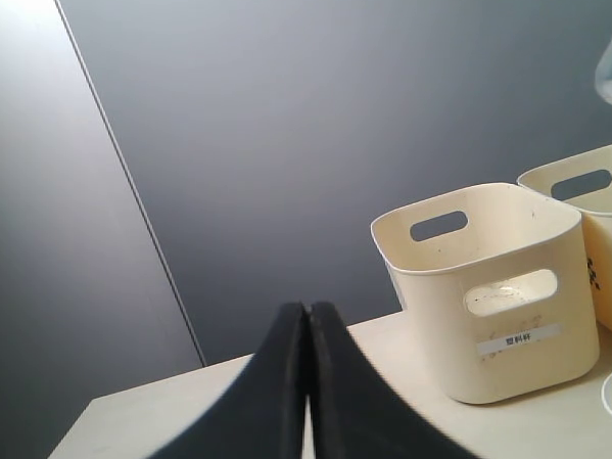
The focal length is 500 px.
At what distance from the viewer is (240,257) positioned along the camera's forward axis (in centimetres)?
95.4

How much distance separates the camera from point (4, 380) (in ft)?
3.448

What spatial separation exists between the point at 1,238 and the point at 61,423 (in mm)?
412

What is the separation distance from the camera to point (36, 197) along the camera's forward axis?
3.125ft

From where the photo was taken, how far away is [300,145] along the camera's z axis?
2.919 feet

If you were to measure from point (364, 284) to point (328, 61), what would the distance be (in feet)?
1.357

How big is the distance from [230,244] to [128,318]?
10.47 inches

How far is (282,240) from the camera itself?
942mm

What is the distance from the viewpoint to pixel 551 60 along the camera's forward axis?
83.8cm

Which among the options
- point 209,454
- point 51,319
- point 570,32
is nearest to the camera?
point 209,454

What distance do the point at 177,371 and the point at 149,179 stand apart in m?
0.397

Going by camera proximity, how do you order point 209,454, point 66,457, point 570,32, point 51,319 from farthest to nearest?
point 51,319 > point 570,32 > point 66,457 > point 209,454

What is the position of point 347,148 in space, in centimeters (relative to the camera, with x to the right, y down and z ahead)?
(7.5, -14.4, 88.9)

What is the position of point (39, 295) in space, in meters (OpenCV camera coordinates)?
(-0.527, 0.130, 1.004)

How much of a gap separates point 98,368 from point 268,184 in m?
0.526

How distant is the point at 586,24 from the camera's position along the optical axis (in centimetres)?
82.0

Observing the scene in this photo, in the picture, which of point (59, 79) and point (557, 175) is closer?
point (557, 175)

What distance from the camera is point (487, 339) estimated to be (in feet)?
1.578

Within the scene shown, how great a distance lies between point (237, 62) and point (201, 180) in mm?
219

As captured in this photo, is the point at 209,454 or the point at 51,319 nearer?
the point at 209,454

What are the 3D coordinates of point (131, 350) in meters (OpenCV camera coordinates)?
(-0.353, 0.243, 1.030)

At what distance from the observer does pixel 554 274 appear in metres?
0.467
